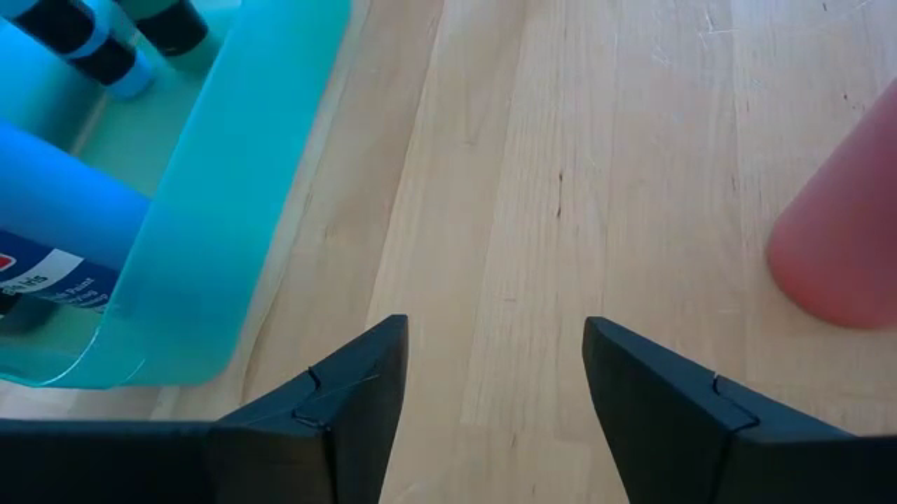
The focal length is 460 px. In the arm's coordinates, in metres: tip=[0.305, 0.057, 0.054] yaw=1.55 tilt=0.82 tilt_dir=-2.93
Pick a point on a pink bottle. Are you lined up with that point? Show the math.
Pink bottle: pixel (833, 242)
Going straight down, the gripper lands at: (524, 381)
Error right in the image ≈ 0.091 m
Error up in the image ≈ 0.026 m
Image right, in the arm's axes = (cos(yaw), sin(yaw)) = (cos(1.55), sin(1.55)) = (0.021, 1.000)
Image up, in the arm's axes = (-sin(yaw), cos(yaw)) = (-1.000, 0.021)
Move = error right × image right + error up × image up = 0.091 × (0.021, 1.000) + 0.026 × (-1.000, 0.021) = (-0.024, 0.092) m
Target = tip + move = (0.305, 0.057) + (-0.024, 0.092) = (0.281, 0.149) m
Distance to move = √((-0.024)² + 0.092²) = 0.095 m
Lined up (within 0.02 m)? 0.095 ≥ 0.02, so no
